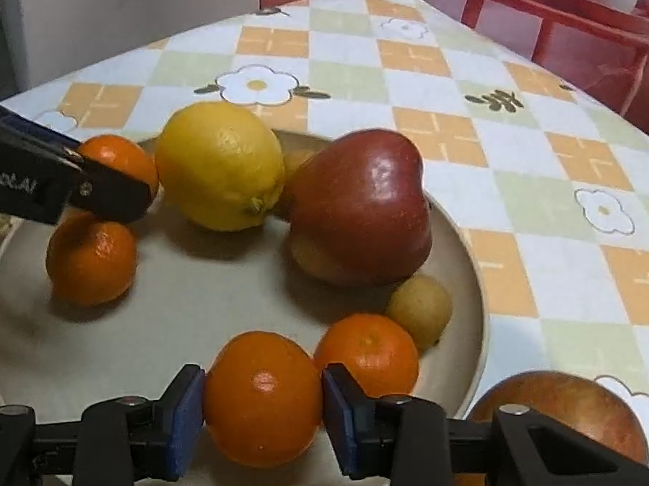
If you traced a finger across the picture starting from its left side, would it hit the yellow lemon at (221, 166) after the red apple at (361, 220)?
Options: yes | no
no
Does dragging the beige plate at (191, 317) rightward take it away from the middle of the image?
Options: no | yes
no
Which side of the red apple at (361, 220), right or left from the camera's view, can a gripper come in from sideways with no risk of bumping the yellow lemon at (221, 166)?
Options: right | left
right
